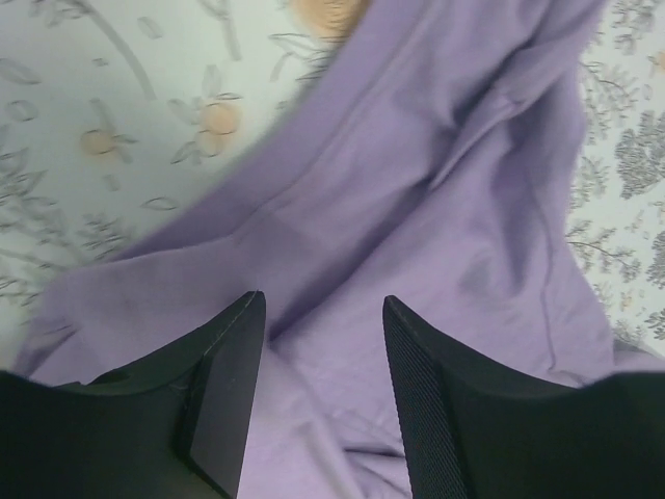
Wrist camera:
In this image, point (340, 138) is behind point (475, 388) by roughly 0.104 m.
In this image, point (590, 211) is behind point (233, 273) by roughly 0.071 m.
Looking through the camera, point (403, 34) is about 0.153 m away.
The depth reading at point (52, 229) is 0.144 m.
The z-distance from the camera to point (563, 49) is 0.153 m.
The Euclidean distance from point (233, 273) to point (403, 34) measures 0.115 m.
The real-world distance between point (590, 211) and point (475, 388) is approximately 0.228 m.
